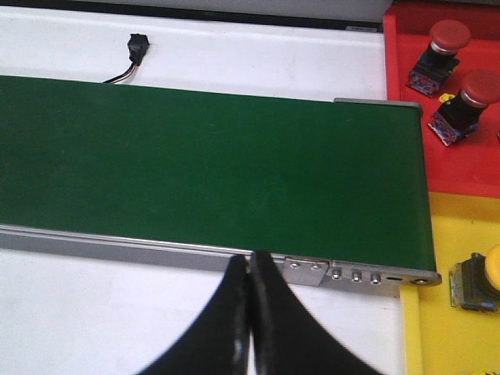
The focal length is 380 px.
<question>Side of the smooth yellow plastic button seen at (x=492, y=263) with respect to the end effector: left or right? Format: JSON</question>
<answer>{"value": "right"}</answer>
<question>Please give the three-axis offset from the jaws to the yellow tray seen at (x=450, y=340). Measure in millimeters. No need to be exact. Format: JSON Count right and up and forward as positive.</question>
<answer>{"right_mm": 163, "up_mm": -166, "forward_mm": 156}</answer>
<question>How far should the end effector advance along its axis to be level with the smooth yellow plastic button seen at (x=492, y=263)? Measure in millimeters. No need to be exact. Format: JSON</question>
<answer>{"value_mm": 139}</answer>
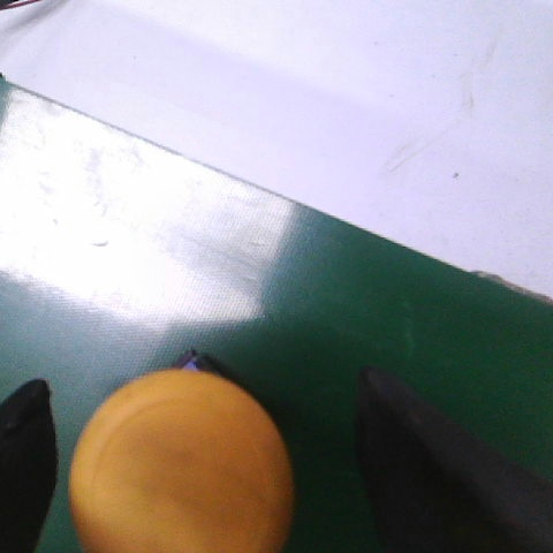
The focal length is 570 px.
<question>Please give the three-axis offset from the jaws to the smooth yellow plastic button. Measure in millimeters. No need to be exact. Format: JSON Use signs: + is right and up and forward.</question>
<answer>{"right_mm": -6, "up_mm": -2, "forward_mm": -13}</answer>
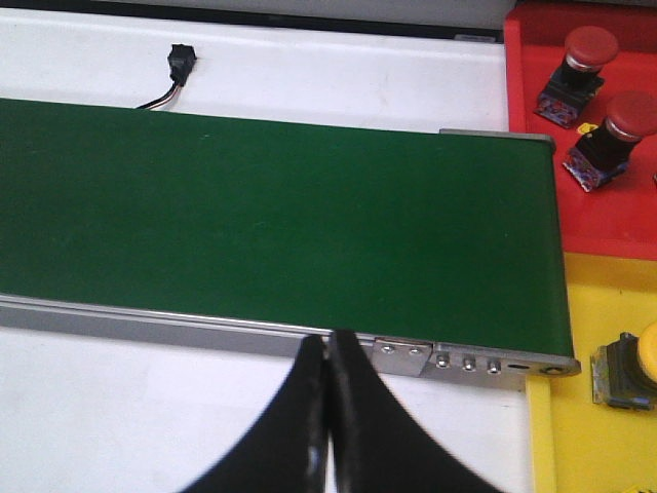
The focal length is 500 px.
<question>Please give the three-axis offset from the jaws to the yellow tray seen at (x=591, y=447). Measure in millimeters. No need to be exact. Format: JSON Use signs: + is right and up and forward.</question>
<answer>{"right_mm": 163, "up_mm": -166, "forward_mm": 156}</answer>
